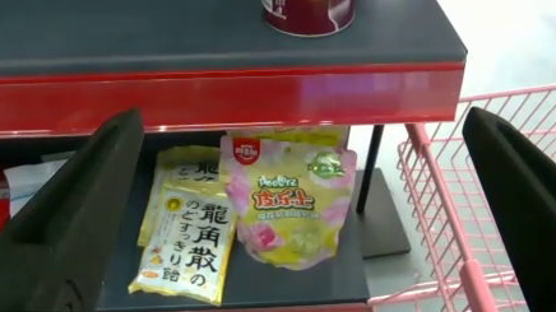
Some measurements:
> How far is point 545,205 from me, looking through this camera, in centimetres? No need to be exact.
Around 9 cm.
> Estimate the camera's range to the shelf @ 244,98. Report lengths in centimetres. No need to be exact.
Around 27 cm.
> If you measured from the camera, would point 246,274 or point 362,27 be closer?
Point 362,27.
> Is point 291,189 nearer than 20 cm to the camera or not?
No.
> How much distance separates the camera from point 448,77, in centimetres? No need to be exact.
Around 29 cm.
